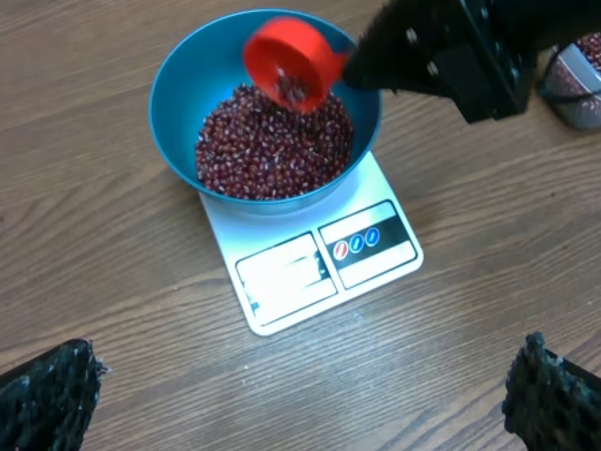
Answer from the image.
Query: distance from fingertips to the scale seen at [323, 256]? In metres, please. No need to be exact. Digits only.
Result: 0.26
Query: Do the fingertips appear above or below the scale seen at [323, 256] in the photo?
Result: below
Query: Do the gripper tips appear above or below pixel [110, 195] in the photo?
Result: below
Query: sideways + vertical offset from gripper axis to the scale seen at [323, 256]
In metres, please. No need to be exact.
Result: 0.01 right; 0.12 down
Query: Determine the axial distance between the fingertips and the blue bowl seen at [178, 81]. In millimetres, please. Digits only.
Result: 277
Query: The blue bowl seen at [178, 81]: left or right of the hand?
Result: left
